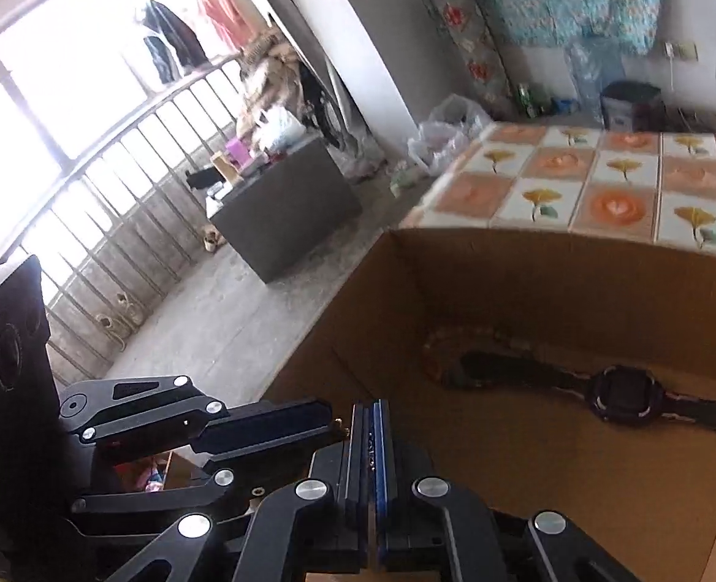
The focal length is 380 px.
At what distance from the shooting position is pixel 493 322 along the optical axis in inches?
11.63

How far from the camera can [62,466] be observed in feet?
0.33

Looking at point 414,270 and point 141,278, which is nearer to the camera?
point 414,270

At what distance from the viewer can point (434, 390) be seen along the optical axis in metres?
0.30

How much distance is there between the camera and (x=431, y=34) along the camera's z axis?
154.2 cm

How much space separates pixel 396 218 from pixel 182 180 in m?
1.60

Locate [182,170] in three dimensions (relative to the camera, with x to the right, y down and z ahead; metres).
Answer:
(-1.172, -0.825, 2.263)

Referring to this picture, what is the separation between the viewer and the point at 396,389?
0.32 meters

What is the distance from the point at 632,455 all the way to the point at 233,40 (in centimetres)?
247.2

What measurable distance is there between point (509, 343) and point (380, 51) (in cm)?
153.8

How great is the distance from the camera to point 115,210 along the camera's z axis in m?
2.01

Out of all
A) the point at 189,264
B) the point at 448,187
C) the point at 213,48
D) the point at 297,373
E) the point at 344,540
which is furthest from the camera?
the point at 189,264

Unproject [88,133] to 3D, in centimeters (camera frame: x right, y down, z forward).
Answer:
(-168.2, -103.2, 178.3)

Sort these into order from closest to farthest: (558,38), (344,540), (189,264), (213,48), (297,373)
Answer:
(344,540), (297,373), (558,38), (213,48), (189,264)

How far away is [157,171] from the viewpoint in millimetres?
2153

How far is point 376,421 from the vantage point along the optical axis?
10.7 cm

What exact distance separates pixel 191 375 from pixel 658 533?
1.63m

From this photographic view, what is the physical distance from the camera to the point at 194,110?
2.21 m

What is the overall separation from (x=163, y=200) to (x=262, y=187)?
3.988 feet

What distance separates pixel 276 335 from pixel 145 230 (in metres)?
1.47

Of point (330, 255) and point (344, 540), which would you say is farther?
point (330, 255)

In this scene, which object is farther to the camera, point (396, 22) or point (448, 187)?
point (396, 22)

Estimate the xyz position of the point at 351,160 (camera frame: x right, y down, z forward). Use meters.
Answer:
(-0.035, -0.677, 1.892)
